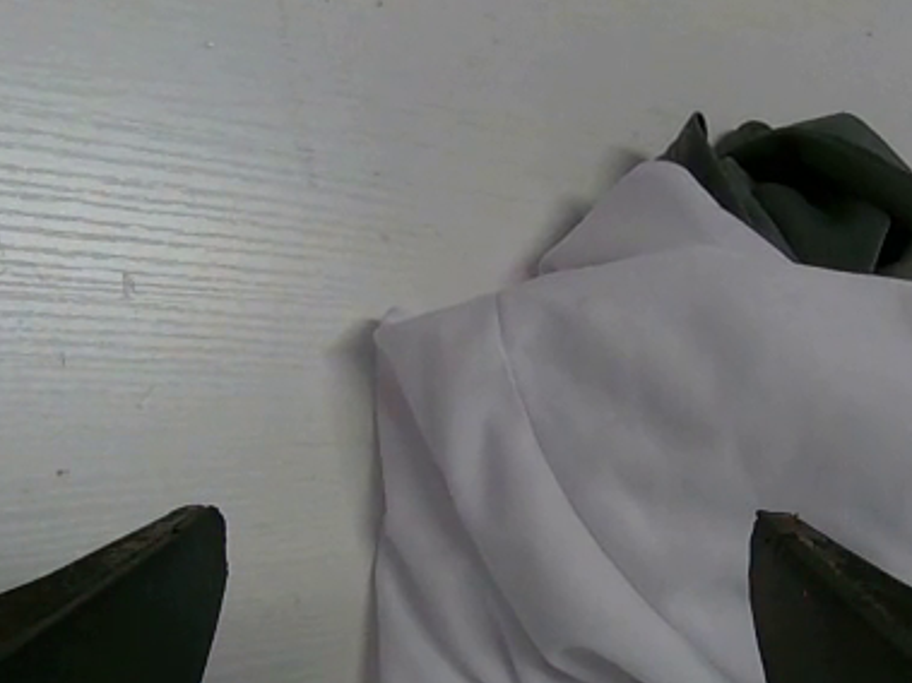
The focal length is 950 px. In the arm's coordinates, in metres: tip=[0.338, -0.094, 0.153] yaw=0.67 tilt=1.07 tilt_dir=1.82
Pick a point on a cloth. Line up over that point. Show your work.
Cloth: pixel (590, 426)
Spot straight below the gripper: (196, 503)
Offset right in the image ~ 0.086 m
Offset up in the image ~ 0.021 m
Image right, in the arm's axes = (cos(yaw), sin(yaw)) = (cos(0.67), sin(0.67)) = (0.784, 0.621)
Image up, in the arm's axes = (-sin(yaw), cos(yaw)) = (-0.621, 0.784)
Move = offset right * image right + offset up * image up = 0.086 * (0.784, 0.621) + 0.021 * (-0.621, 0.784) = (0.054, 0.070) m
Target = tip + move = (0.338, -0.094) + (0.054, 0.070) = (0.392, -0.024) m
Length of the move = sqrt(0.054**2 + 0.070**2) = 0.088 m
Lined up already (within 0.02 m)? 0.088 >= 0.02, so no
